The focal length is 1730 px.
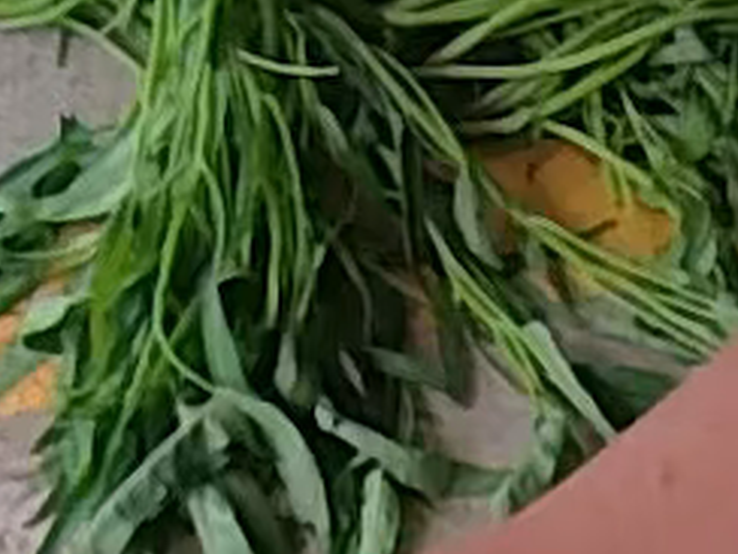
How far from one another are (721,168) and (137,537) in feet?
1.43

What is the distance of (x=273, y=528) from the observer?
91.9 cm

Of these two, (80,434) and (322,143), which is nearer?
(80,434)

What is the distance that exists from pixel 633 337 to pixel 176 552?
29.7cm

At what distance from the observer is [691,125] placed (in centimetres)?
109.8

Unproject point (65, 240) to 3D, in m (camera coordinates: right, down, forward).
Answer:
(-0.183, -0.023, 1.059)

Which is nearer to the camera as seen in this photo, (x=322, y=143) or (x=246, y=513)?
(x=246, y=513)

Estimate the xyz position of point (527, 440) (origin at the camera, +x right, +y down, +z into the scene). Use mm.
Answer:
(87, 89, 952)

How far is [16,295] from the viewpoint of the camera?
1028mm

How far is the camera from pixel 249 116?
40.15 inches

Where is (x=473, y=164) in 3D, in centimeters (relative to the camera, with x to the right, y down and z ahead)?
(6.6, -7.1, 108.9)

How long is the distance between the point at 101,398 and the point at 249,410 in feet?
0.28

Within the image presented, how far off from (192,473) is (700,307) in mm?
311

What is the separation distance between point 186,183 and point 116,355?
0.11m

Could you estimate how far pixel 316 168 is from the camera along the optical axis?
1.05 m

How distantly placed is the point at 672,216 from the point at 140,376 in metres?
0.34

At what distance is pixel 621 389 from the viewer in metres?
0.99

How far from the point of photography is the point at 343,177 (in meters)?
1.04

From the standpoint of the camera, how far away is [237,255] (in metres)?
1.00

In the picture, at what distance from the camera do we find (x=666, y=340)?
3.326 feet
